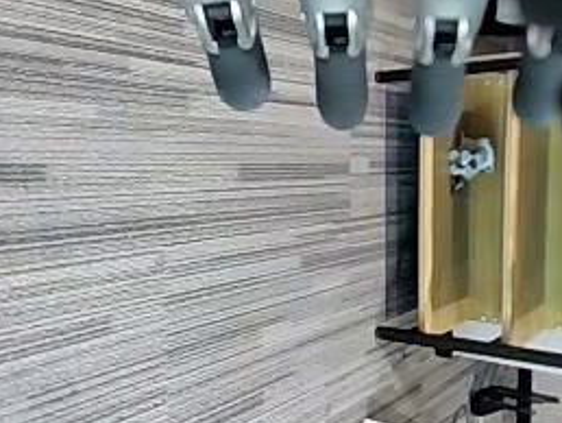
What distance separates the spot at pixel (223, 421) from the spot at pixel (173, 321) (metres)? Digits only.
0.197

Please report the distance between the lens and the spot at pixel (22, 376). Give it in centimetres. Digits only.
83.0

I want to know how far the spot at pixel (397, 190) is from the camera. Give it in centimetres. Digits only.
142.7

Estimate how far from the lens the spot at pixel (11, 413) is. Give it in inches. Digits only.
32.4

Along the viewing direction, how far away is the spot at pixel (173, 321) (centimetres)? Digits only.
98.4

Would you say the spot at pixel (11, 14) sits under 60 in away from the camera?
yes

